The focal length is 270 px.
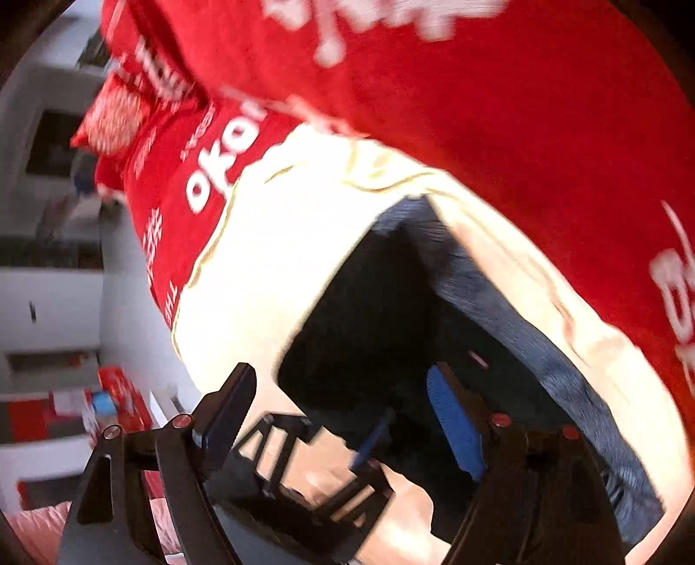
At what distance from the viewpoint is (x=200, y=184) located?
445 millimetres

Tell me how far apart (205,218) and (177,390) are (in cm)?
157.8

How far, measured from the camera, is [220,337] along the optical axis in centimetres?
36.8

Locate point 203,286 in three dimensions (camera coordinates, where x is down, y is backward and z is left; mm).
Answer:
(-12, -388, 223)

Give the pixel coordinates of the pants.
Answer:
(374, 313)

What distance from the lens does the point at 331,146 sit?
0.940 ft

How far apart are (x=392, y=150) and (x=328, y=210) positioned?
0.10 metres

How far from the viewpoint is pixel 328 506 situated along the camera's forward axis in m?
0.14

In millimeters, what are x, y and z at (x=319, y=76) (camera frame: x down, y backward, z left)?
(-199, -185, 22)

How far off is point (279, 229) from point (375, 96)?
205 mm

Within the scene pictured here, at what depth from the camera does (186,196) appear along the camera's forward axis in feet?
1.53

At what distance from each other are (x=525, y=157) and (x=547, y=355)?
175 mm

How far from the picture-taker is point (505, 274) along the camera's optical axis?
0.720ft

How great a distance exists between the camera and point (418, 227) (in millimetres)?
227

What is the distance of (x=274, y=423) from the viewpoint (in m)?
0.17

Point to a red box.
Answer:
(117,400)

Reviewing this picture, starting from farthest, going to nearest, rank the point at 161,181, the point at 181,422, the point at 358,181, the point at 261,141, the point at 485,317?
the point at 161,181 > the point at 261,141 > the point at 358,181 > the point at 485,317 > the point at 181,422

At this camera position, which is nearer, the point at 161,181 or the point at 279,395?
the point at 279,395

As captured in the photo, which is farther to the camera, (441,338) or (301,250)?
(301,250)
